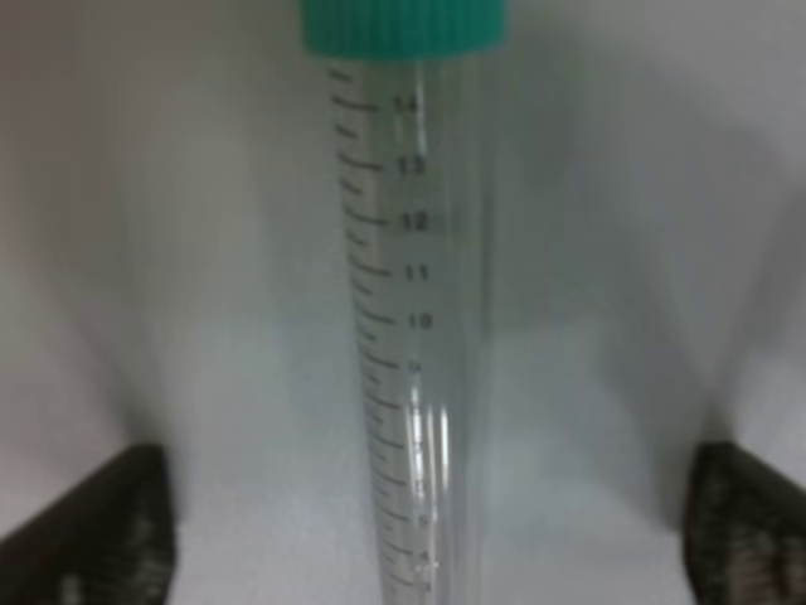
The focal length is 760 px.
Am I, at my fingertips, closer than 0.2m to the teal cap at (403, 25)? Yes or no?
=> yes
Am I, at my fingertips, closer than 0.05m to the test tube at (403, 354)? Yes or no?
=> yes
